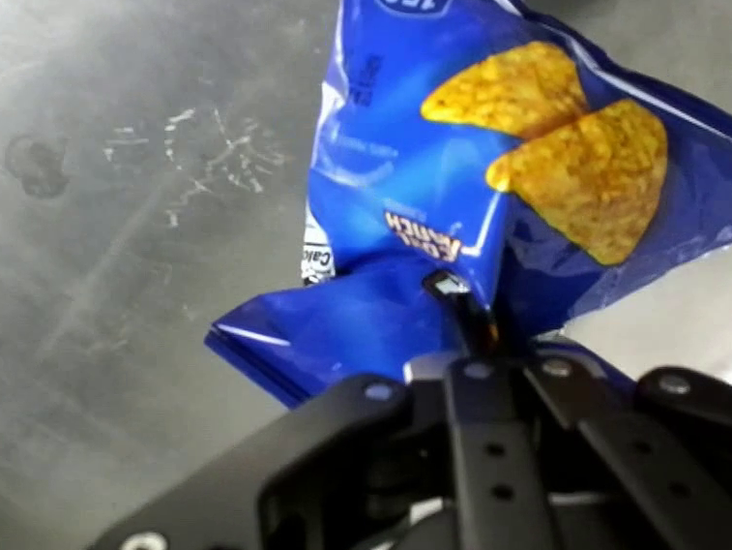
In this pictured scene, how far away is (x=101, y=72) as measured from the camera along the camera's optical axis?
0.737ft

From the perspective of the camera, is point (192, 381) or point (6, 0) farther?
point (192, 381)

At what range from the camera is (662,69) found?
249 millimetres

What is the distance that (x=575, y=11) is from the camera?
9.16 inches

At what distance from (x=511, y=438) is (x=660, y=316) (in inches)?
9.57

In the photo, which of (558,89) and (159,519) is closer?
(159,519)

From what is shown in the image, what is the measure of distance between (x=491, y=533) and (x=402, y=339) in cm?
7.3

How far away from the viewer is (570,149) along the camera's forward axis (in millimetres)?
133

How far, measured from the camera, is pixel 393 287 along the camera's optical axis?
6.23 inches

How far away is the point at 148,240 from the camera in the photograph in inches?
10.36

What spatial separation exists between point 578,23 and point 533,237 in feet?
0.424

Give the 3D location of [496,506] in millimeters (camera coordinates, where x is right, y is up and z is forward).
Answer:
(16, -28, 85)

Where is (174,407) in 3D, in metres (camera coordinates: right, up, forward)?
(-0.085, -0.058, 0.311)

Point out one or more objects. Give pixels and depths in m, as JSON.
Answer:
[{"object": "bag", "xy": [467, 193], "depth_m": 0.139}]

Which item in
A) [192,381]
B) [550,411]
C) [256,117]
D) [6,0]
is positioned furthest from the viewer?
[192,381]

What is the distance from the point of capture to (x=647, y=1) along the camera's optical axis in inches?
9.24

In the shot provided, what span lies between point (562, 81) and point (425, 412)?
0.224ft

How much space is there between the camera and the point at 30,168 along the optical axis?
240 millimetres
